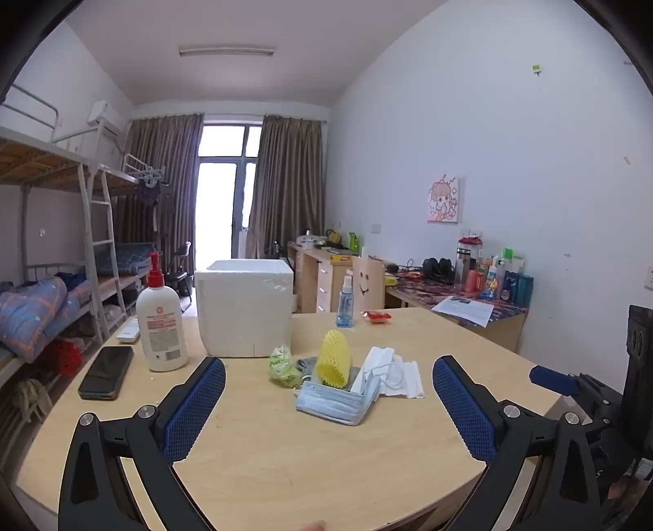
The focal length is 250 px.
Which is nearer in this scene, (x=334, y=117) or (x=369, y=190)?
(x=369, y=190)

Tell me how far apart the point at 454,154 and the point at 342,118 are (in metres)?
2.379

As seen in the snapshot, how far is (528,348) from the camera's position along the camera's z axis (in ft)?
2.994

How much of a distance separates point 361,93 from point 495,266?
2725 mm

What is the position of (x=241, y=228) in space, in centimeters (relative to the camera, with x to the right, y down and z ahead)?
(-134.4, -86.4, 367.3)

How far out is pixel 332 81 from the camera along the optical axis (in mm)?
2709

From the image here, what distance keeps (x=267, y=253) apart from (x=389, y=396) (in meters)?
3.465

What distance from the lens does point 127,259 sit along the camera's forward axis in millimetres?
2390

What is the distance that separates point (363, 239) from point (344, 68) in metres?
2.334

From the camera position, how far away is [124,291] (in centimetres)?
224.8

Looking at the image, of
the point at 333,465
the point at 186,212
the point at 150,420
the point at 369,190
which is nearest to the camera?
the point at 150,420

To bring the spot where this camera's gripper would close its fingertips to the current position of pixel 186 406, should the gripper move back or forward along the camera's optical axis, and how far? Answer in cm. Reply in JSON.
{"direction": "back", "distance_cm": 6.0}

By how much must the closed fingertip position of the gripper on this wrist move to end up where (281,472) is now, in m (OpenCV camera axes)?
(-0.049, 0.163, 0.076)

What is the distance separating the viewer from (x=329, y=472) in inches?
8.38

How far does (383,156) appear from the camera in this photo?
2.160m

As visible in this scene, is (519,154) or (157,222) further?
(157,222)

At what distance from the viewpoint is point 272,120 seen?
128.65 inches

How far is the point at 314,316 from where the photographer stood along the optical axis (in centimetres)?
69.2

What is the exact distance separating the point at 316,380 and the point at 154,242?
3.781m

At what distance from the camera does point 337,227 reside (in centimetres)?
331.9

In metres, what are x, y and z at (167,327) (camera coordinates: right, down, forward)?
(-0.259, 0.070, 0.341)

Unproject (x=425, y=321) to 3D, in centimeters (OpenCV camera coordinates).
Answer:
(29.1, 11.2, 71.1)

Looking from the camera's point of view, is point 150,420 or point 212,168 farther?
point 212,168

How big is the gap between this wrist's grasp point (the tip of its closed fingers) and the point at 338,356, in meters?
0.270

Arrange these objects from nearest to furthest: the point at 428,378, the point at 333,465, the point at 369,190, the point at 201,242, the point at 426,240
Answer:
the point at 333,465 → the point at 428,378 → the point at 426,240 → the point at 369,190 → the point at 201,242

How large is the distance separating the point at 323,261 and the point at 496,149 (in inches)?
60.97

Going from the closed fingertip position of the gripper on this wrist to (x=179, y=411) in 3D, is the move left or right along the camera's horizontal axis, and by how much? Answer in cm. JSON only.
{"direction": "left", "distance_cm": 5.0}
